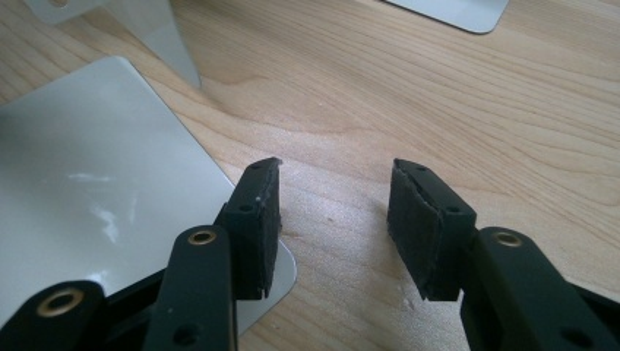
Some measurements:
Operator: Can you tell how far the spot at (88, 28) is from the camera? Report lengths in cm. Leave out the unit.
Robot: 16.1
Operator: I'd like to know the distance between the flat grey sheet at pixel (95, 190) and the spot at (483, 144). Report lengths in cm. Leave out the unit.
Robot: 14.9
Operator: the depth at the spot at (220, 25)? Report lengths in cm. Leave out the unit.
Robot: 16.3
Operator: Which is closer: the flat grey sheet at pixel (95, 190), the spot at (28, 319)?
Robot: spot at (28, 319)
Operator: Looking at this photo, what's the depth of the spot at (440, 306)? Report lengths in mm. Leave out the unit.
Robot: 96
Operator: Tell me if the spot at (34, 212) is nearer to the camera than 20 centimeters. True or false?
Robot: true
